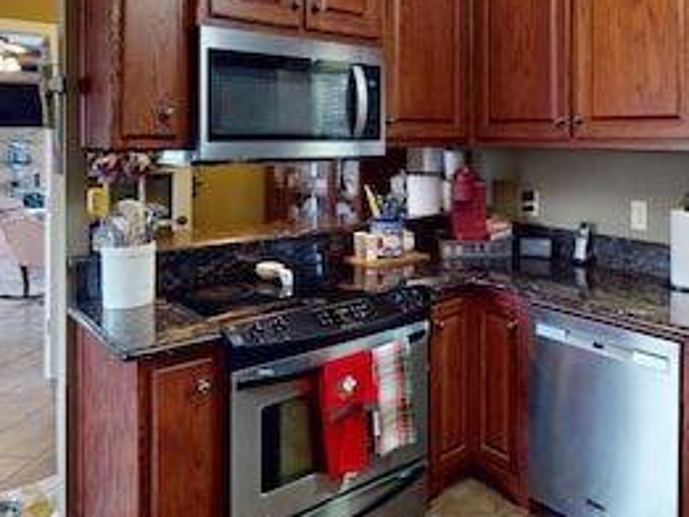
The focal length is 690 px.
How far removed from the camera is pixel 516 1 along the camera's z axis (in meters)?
2.77

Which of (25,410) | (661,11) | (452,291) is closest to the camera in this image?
(661,11)

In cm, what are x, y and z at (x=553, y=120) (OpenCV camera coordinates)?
(85, -56, 265)

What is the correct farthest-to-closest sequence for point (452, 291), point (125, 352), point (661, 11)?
point (452, 291) > point (661, 11) > point (125, 352)

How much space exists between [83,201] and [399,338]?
3.73ft

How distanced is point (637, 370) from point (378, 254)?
3.89 ft

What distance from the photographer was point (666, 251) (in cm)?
260

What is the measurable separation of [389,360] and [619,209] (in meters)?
1.23

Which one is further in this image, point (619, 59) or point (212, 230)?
point (212, 230)

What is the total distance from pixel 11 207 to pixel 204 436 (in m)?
6.57

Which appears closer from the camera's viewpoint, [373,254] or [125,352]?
[125,352]

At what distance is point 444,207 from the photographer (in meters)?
3.17

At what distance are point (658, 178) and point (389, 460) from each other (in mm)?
1510

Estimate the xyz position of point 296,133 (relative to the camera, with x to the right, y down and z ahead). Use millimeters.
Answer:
(-145, -433, 2372)

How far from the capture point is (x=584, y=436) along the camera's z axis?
2305mm

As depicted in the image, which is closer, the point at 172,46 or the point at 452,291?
the point at 172,46

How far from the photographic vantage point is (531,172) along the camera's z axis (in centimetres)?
317

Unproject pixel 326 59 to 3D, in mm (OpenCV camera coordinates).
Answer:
(-50, -704, 2407)

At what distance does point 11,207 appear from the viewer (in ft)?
25.6

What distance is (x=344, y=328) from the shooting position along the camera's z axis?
2194 millimetres

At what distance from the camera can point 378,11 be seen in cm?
256

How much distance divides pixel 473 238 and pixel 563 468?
3.44 ft

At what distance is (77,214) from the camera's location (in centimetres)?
240
